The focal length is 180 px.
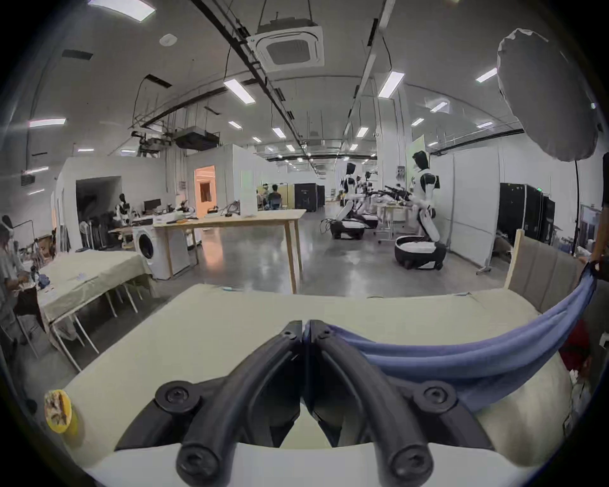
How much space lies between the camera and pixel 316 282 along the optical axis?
2002 mm

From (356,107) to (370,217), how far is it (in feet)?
15.009

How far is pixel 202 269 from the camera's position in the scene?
2335 millimetres

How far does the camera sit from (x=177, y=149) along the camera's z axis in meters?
5.493

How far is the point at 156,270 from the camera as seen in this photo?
1855 millimetres

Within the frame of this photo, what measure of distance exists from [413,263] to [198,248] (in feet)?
12.871

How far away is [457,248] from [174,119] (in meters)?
9.307

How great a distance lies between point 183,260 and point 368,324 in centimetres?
255.0

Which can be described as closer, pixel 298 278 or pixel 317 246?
pixel 298 278

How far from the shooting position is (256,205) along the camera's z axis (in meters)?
1.734

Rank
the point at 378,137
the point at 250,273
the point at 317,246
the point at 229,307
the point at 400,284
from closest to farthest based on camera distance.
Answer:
the point at 229,307
the point at 400,284
the point at 250,273
the point at 317,246
the point at 378,137

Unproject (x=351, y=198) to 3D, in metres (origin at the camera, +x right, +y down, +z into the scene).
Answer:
(0.902, -0.879, 3.357)

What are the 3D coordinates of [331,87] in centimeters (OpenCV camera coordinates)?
(96.1, -568.2, 487.6)

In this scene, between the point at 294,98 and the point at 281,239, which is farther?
the point at 294,98

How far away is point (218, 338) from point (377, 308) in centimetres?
66.3

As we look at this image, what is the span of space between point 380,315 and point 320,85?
725.2 centimetres

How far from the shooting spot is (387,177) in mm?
4957

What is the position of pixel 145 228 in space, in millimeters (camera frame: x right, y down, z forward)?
(-2013, -199, 1690)

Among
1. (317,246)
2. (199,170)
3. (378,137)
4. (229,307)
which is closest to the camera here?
(229,307)

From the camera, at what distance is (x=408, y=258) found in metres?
2.054

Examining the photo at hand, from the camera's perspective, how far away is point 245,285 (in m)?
1.949

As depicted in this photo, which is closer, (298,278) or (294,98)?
(298,278)

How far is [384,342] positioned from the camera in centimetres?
52.3
